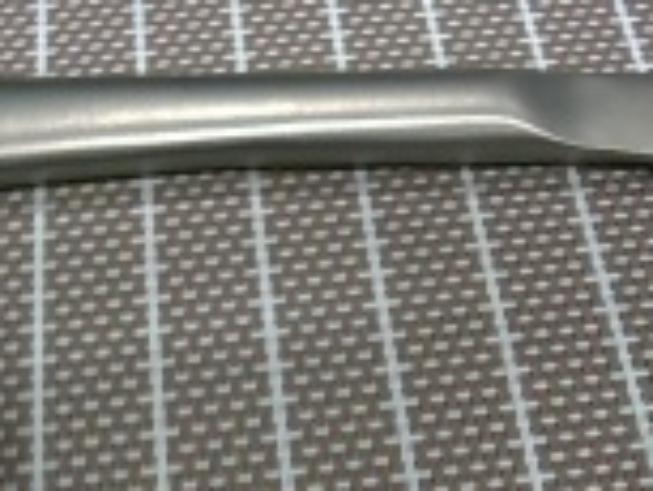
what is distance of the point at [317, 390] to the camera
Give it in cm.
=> roughly 10.1 cm
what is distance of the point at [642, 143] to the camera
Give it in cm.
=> roughly 11.2 cm
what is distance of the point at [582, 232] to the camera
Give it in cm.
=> roughly 11.0 cm
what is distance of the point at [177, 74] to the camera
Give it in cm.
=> roughly 12.2 cm
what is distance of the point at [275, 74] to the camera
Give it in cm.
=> roughly 11.6 cm
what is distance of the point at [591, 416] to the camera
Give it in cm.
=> roughly 9.9 cm
